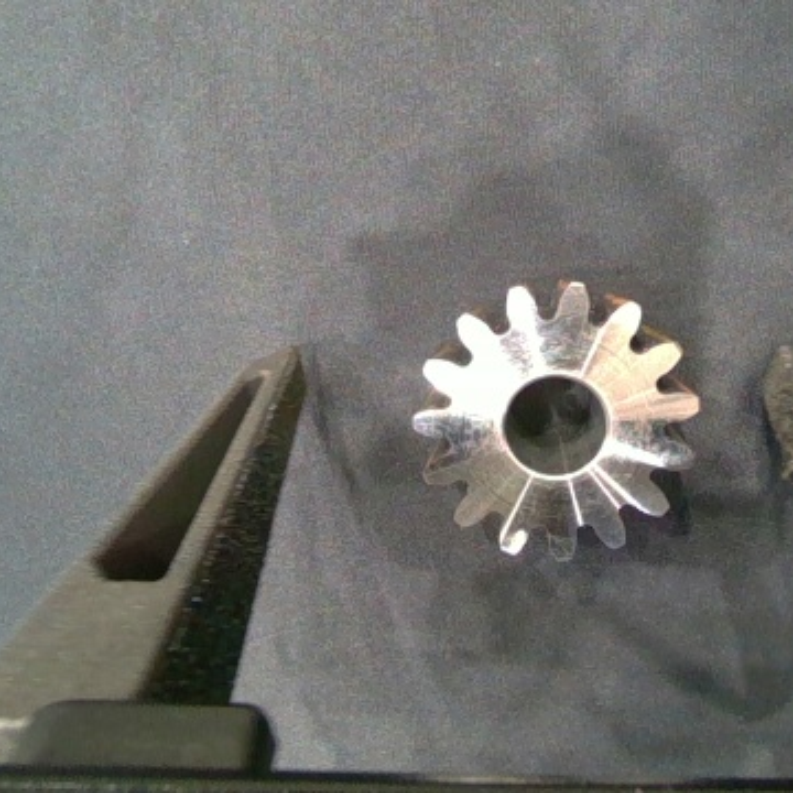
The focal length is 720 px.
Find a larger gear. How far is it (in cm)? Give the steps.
Position in the image: (553, 419)
Edge pixels: (528, 291), (582, 525)
Size in the image = sqrt((582 - 528)^2 + (525 - 291)^2) = 240 px
True size ≈ 3.7 cm
Depth = focal length * true size / size in the image = 720 * 3.7 / 240 = 11.1 cm
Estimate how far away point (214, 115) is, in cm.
12.5
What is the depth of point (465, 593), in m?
0.14
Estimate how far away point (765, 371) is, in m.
0.13
